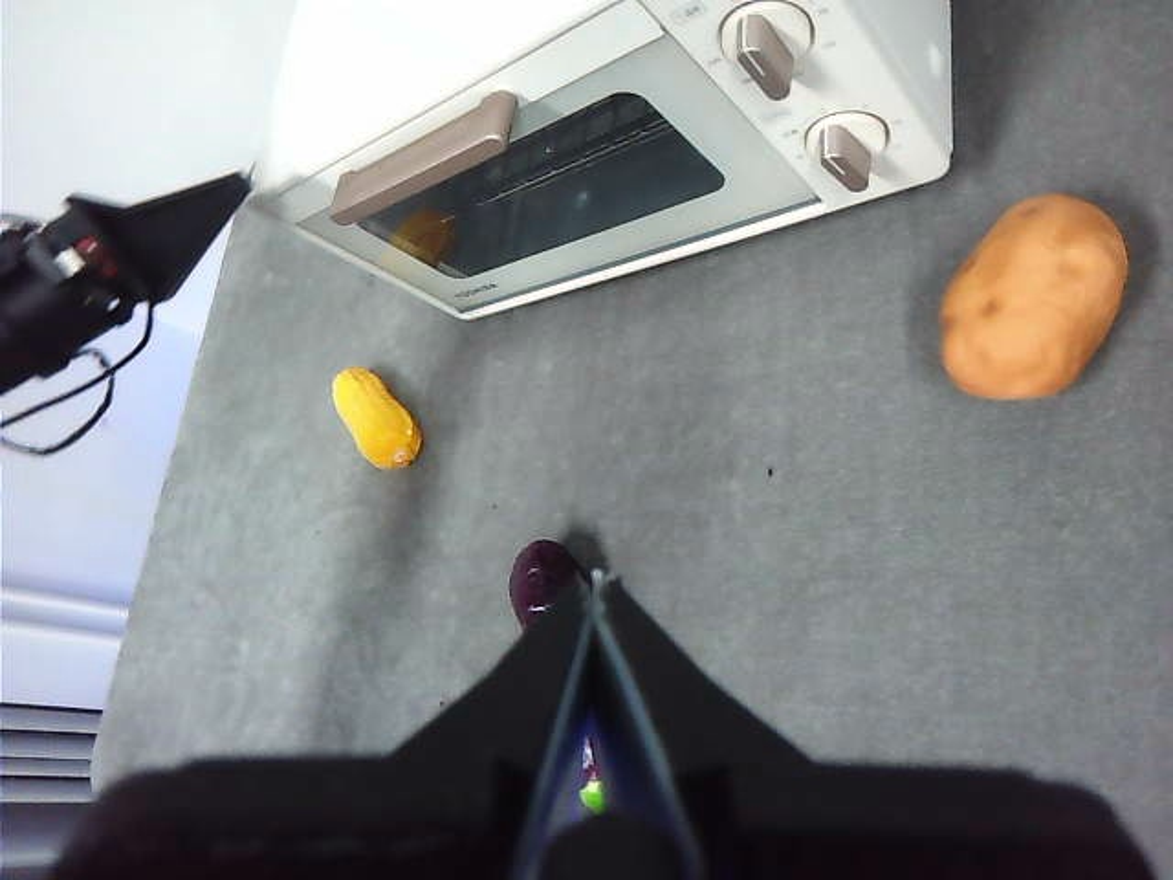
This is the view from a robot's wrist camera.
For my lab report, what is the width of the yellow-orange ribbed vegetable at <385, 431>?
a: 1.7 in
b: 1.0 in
a

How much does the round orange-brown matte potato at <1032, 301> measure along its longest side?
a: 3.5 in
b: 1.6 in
a

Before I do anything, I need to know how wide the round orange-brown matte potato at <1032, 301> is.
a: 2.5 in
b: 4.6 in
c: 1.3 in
a

